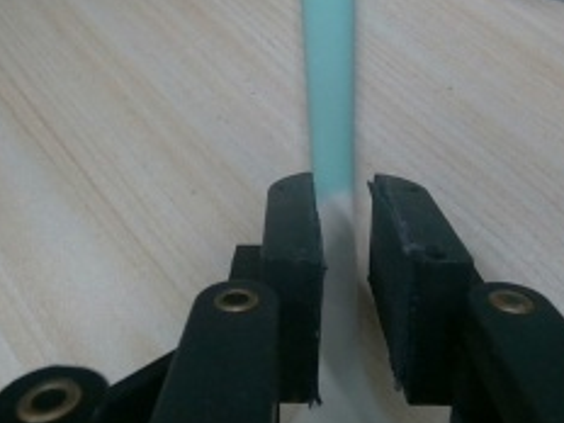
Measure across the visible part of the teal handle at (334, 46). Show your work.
Real size ≈ 1.3 cm
Opposite edges: (305, 46), (353, 46)
Size in the image = 353 − 305 = 48 px
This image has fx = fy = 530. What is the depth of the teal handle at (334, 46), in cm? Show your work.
Depth = focal length × real size / size in the image = 530 × 1.3 / 48 = 14.4 cm
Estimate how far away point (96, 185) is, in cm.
13.2
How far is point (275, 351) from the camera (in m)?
0.061
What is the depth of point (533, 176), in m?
0.125
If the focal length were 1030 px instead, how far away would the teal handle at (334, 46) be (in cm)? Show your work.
Depth = focal length × real size / size in the image = 1030 × 1.3 / 48 = 27.9 cm
